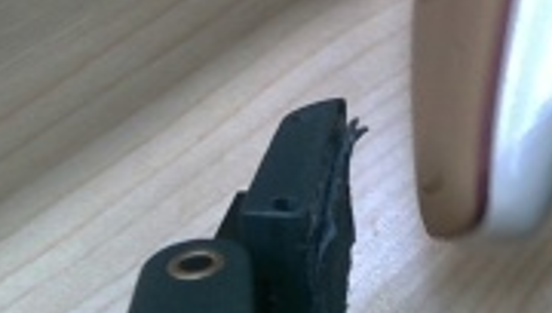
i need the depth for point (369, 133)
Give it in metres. Around 0.165 metres
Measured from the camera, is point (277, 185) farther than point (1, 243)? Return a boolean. False
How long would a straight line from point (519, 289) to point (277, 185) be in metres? Around 0.086 metres
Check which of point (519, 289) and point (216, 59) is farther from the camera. Point (216, 59)
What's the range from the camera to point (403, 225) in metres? Around 0.154 metres
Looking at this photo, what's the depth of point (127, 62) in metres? Around 0.187 metres
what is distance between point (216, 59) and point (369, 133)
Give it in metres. Around 0.047 metres
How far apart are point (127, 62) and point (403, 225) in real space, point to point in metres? Around 0.087 metres
